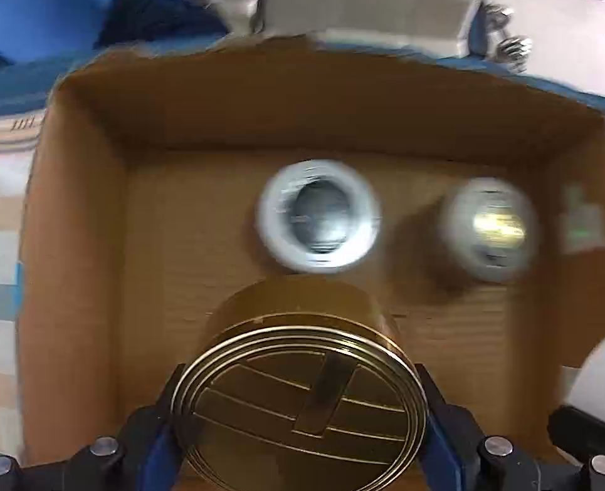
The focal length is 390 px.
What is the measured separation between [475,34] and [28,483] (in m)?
1.40

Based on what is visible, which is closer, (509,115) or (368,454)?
(368,454)

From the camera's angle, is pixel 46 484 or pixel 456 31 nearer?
pixel 46 484

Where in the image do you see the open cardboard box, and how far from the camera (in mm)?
(77,251), 204 mm

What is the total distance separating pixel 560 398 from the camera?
213 millimetres

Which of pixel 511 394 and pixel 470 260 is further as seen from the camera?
pixel 511 394

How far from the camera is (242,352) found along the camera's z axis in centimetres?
8.6

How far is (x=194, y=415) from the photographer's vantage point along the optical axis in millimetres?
89

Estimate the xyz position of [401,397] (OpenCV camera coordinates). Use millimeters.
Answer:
(25, 37, 87)

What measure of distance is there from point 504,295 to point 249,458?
0.794 ft

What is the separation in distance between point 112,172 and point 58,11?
46.6 cm

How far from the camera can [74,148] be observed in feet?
0.64

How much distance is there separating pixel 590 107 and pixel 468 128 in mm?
83

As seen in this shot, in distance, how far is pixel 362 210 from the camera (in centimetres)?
24.3

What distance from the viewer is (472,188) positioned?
222 millimetres

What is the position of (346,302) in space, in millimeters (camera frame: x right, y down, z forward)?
(12, 15, 99)

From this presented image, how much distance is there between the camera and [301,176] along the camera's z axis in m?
0.24

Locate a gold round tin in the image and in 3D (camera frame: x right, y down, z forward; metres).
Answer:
[303, 417], at (0.000, 0.043, 0.089)

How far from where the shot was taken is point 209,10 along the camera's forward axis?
0.64 metres
